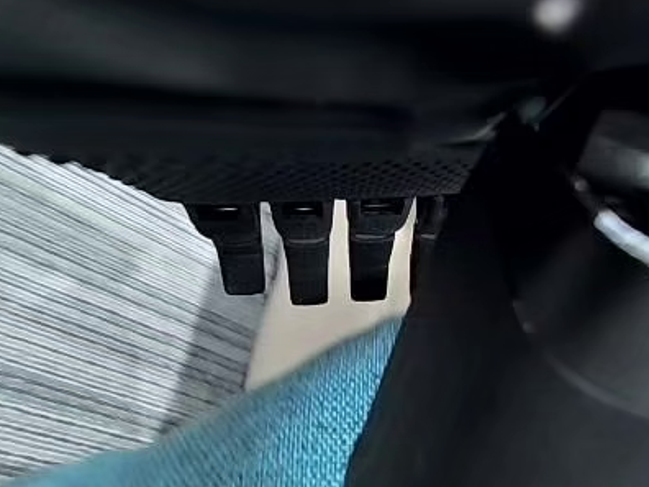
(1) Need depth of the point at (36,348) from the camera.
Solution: 55 centimeters
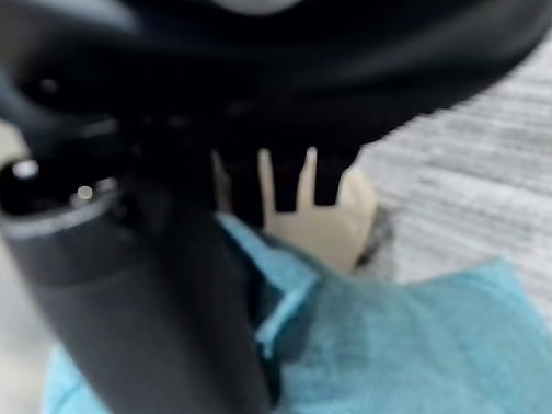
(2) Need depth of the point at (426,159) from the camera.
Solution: 43 centimeters
